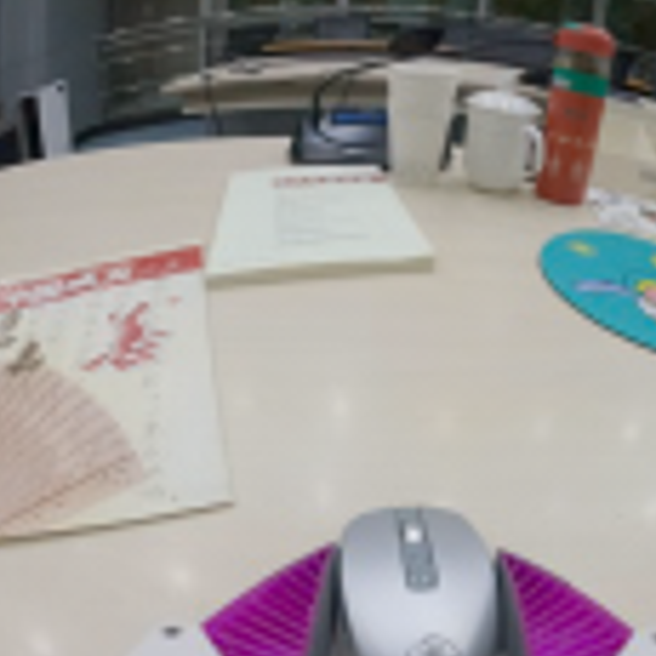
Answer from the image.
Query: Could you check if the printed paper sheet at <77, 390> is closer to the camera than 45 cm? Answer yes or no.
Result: yes
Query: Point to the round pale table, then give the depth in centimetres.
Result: <464, 390>, 28.2 cm
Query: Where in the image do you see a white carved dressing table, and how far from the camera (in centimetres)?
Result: I can't see the white carved dressing table here.
